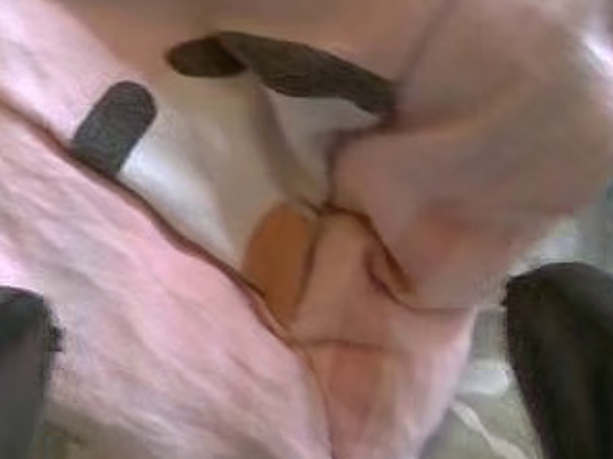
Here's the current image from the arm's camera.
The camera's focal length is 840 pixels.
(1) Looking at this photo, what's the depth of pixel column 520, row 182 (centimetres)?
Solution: Roughly 14.5 cm.
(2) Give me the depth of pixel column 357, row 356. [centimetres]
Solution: It's about 16.6 cm away.
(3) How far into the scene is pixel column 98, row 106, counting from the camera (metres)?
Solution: I'd say 0.156 m.
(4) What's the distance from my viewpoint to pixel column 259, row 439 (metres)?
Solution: Around 0.160 m.
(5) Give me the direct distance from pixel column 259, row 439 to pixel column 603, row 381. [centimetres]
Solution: Around 9.1 cm, point to point.
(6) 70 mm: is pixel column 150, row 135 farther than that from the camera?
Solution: Yes.
